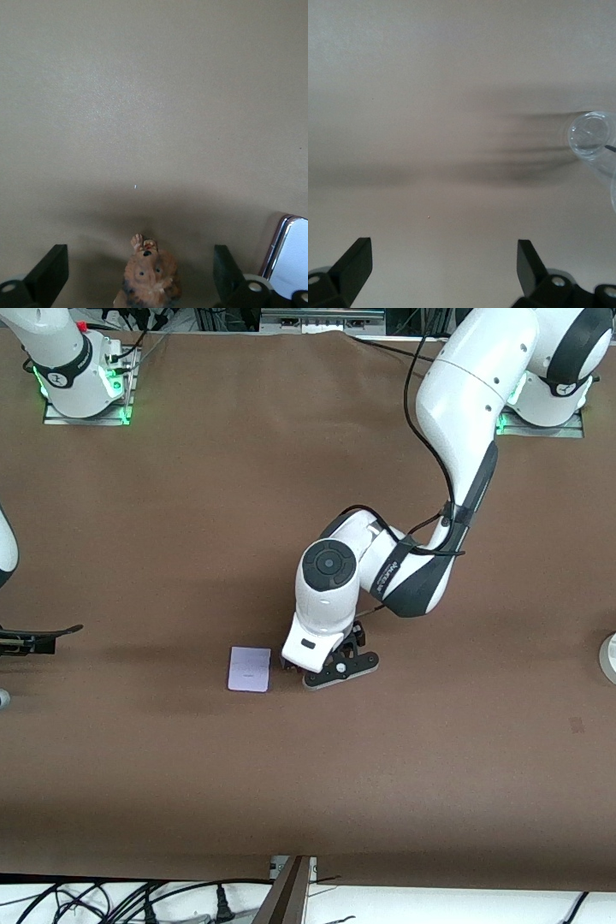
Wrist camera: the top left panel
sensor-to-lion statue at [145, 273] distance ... 12.3 centimeters
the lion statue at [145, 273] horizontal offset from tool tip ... right by 0.5 centimeters
